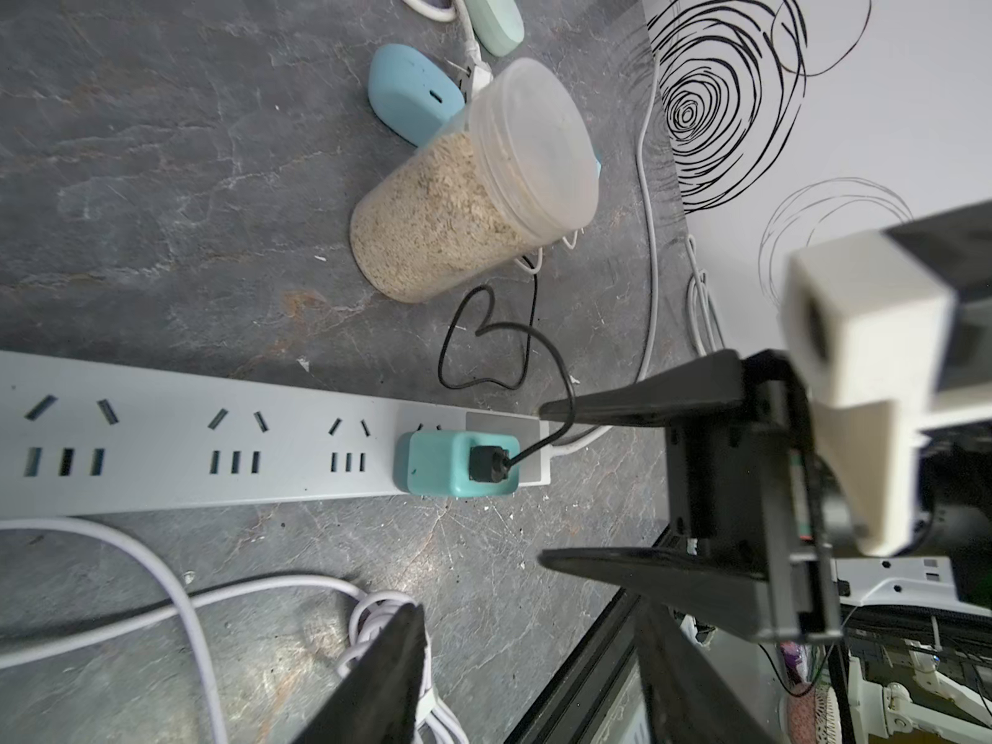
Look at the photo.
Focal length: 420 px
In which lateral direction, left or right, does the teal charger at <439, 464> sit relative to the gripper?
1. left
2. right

1

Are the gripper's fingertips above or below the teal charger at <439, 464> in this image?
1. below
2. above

1

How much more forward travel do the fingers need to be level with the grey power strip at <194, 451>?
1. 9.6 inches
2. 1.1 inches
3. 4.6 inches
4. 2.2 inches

4

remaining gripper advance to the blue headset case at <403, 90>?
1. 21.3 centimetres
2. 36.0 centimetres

1

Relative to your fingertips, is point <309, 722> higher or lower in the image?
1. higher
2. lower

2

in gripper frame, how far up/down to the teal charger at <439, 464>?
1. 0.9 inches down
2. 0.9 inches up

1

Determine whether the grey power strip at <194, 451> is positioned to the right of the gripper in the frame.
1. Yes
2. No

2

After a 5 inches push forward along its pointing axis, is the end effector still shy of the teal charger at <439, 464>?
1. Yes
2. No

2

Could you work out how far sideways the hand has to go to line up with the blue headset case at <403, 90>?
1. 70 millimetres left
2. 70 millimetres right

1

